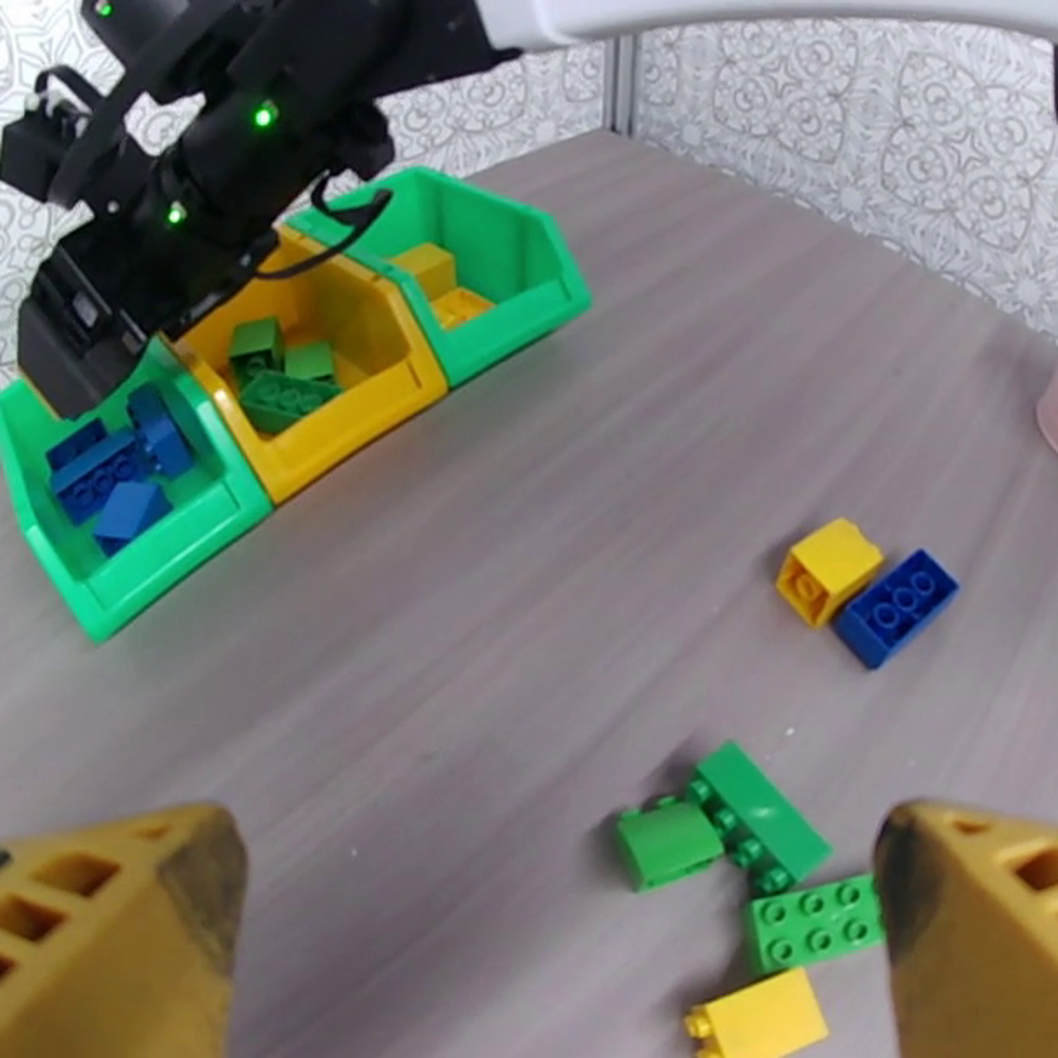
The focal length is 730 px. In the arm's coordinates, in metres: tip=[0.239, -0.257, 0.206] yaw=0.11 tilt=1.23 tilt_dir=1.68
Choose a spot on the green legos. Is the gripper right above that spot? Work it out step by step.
Green legos: pixel (723, 827)
Going straight down, the gripper lands at: (547, 979)
Offset right in the image ≈ 0.067 m
Offset up in the image ≈ 0.055 m
Image right, in the arm's axes = (cos(yaw), sin(yaw)) = (cos(0.11), sin(0.11)) = (0.994, 0.110)
Image up, in the arm's axes = (-sin(yaw), cos(yaw)) = (-0.110, 0.994)
Move = offset right × image right + offset up × image up = 0.067 × (0.994, 0.110) + 0.055 × (-0.110, 0.994) = (0.061, 0.062) m
Target = tip + move = (0.239, -0.257) + (0.061, 0.062) = (0.300, -0.195) m
Length of the move = √(0.061² + 0.062²) = 0.087 m
Lined up (within 0.02 m)? 0.087 ≥ 0.02, so no
